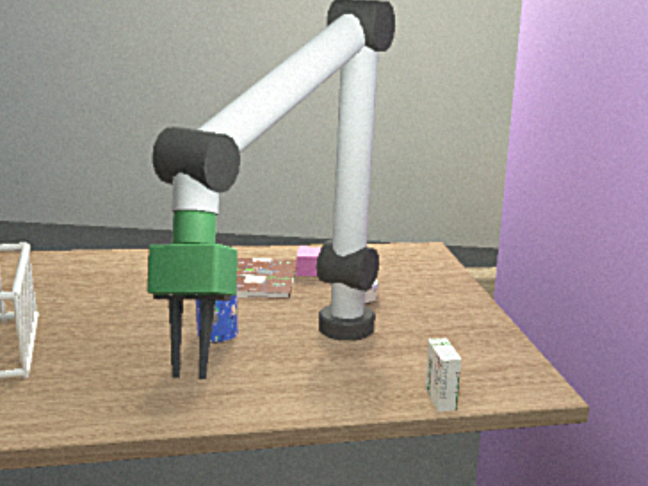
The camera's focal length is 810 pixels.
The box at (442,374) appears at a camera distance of 1.1 m.
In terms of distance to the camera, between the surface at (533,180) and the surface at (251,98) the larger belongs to the surface at (533,180).
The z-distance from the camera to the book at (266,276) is 1.7 m.
